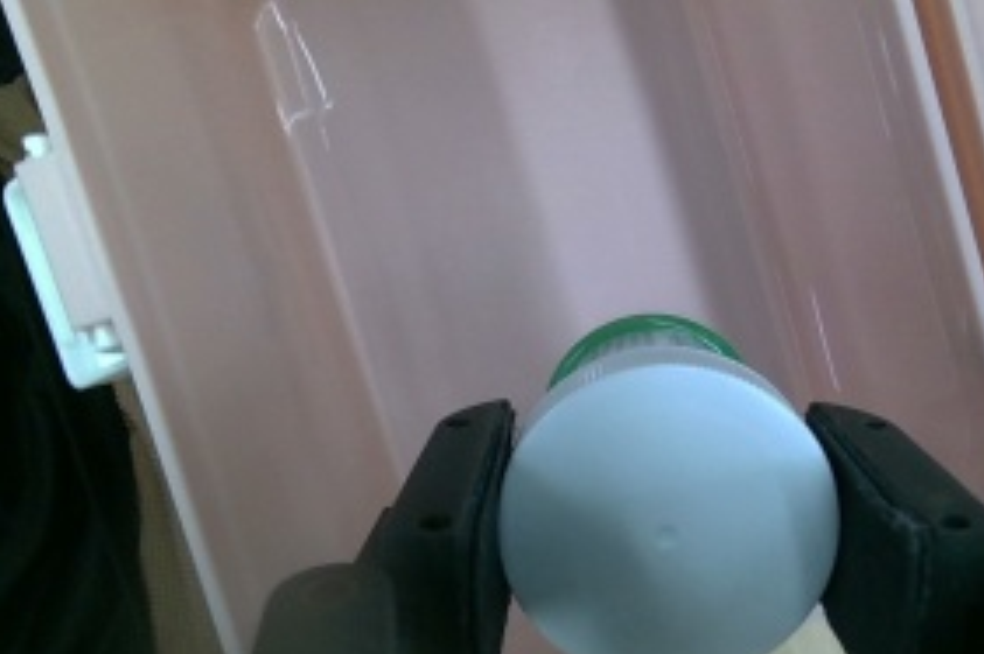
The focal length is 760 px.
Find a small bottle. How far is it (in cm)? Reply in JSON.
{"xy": [670, 501], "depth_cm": 8.5}
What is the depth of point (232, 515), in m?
0.161
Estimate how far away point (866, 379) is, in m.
0.266
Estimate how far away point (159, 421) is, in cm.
14.4
